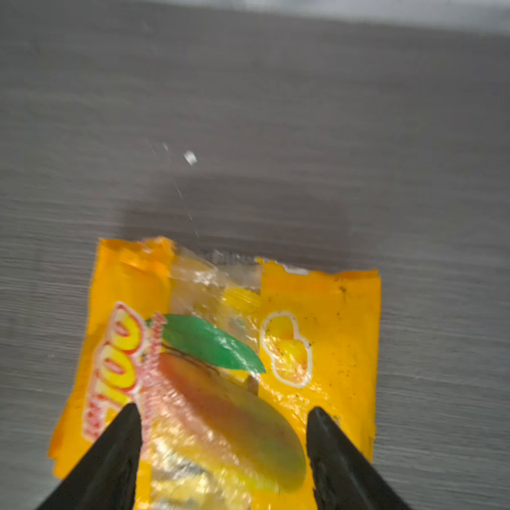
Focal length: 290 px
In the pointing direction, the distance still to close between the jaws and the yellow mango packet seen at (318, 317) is 49 millimeters.
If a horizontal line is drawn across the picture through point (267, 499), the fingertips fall above it.
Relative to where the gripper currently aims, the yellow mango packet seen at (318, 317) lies 48 millimeters to the right and 0 millimeters up.
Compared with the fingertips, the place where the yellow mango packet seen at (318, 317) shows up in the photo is higher.
